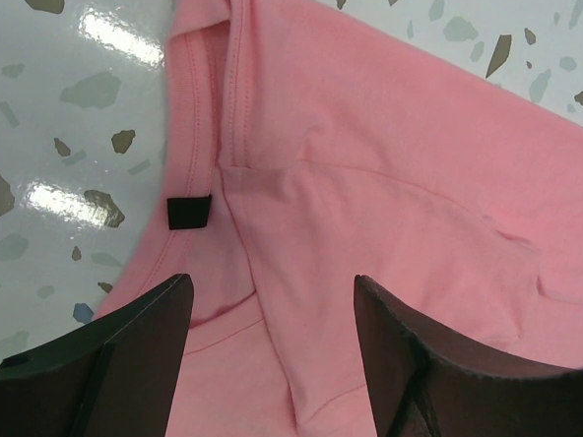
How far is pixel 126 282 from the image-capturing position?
0.19 m

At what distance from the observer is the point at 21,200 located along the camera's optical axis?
16.9cm

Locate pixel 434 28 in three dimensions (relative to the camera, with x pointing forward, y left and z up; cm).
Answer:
(20.5, -7.7, 10.3)

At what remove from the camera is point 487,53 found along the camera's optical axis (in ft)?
0.72

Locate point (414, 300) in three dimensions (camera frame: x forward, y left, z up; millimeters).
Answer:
(245, -78, -53)

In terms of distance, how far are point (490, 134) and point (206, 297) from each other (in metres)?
0.19

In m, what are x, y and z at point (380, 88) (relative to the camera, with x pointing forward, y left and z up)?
(0.205, -0.048, 0.070)

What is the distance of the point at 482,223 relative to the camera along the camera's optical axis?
0.24 metres

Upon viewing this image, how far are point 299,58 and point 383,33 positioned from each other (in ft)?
0.16

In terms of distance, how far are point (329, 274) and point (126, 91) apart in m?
0.14

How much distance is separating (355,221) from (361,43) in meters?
0.09

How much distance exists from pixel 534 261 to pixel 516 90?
0.383ft

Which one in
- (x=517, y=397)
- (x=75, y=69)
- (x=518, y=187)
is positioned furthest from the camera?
(x=518, y=187)

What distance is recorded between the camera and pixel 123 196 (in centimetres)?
18.1

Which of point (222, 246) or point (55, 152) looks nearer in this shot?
point (55, 152)

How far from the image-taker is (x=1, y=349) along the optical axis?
182 millimetres

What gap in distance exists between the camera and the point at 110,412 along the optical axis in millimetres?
80

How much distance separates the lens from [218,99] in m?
0.18

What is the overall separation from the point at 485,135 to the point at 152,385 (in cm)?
22.4

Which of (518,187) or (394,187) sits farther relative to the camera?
(518,187)

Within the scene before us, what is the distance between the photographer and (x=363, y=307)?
0.417 feet

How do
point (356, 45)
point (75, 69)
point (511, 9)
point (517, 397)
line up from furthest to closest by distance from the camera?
point (511, 9), point (356, 45), point (75, 69), point (517, 397)
